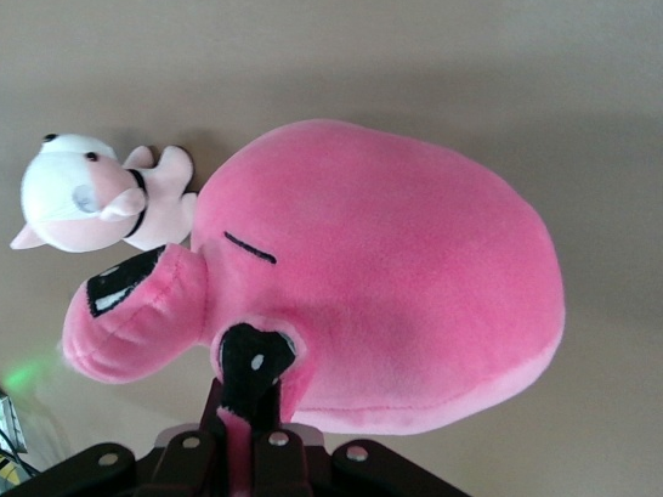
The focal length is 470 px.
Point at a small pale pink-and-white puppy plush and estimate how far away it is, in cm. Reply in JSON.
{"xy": [86, 202], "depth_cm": 41.1}
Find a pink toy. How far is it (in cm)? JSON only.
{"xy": [400, 275], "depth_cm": 18.1}
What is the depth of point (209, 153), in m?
0.516
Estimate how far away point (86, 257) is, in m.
0.690
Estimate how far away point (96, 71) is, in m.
0.551
